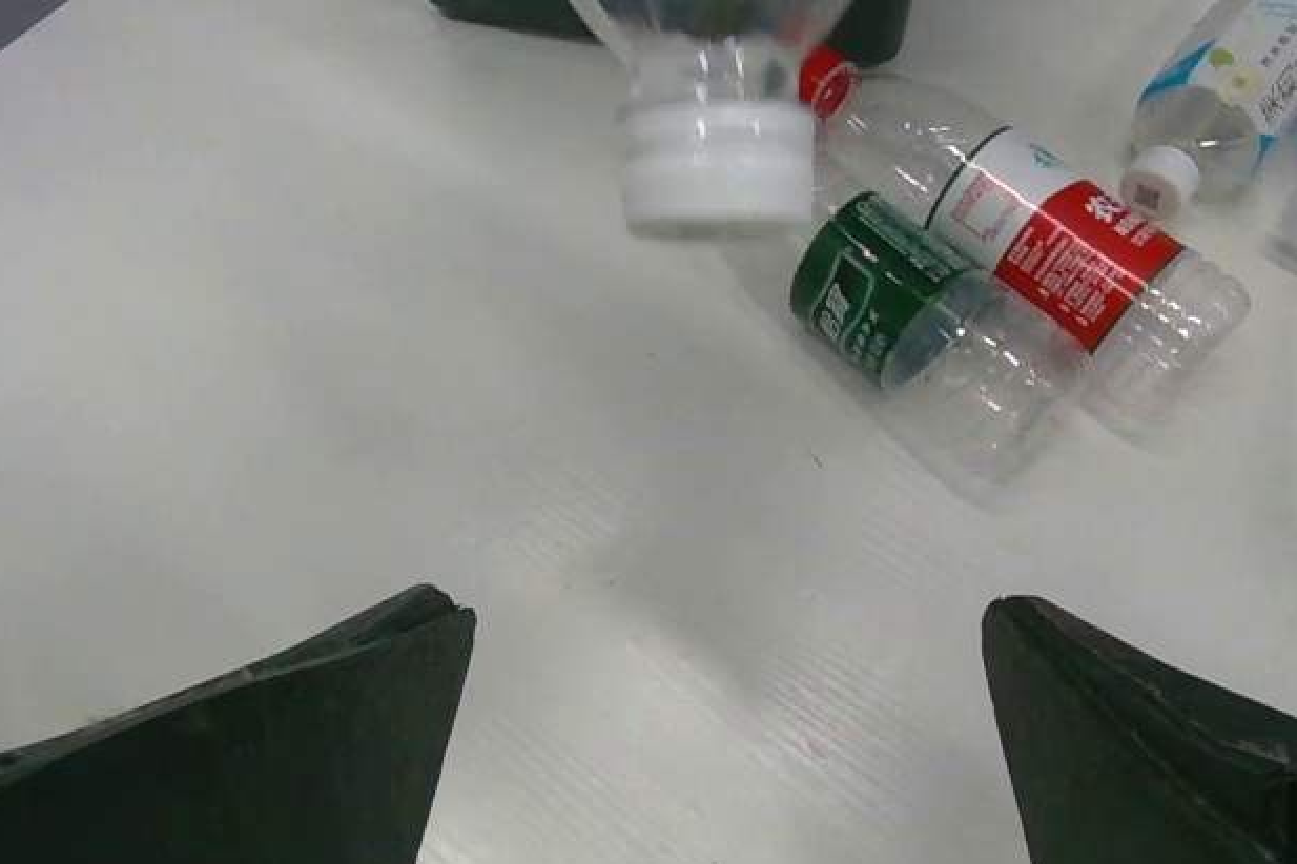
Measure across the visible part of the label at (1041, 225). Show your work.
Real size ≈ 8.8 cm
Edge pixels: (965, 167), (1136, 298)
Apparent size = √((1136 - 965)² + (298 - 167)²) = 215 px
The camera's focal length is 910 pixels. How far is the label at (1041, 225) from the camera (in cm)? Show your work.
Distance from the camera = focal length · real size / apparent size = 910 · 8.8 / 215 = 37.2 cm
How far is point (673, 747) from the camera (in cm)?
35.3
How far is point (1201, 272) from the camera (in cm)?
35.3
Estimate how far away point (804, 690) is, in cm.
36.0
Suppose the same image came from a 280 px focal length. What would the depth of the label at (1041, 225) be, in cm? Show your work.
Distance from the camera = focal length · real size / apparent size = 280 · 8.8 / 215 = 11.5 cm
